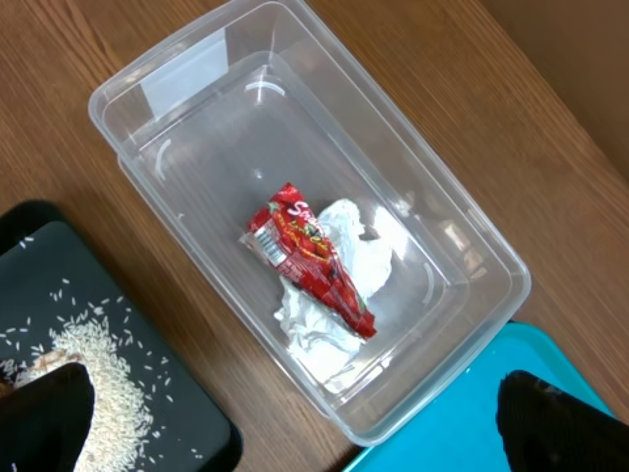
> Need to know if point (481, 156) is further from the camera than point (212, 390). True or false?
True
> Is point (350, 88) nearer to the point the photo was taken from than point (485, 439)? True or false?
True
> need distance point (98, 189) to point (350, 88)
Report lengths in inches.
10
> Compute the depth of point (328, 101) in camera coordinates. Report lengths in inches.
16
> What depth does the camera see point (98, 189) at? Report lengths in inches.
15
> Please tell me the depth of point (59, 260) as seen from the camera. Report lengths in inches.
14
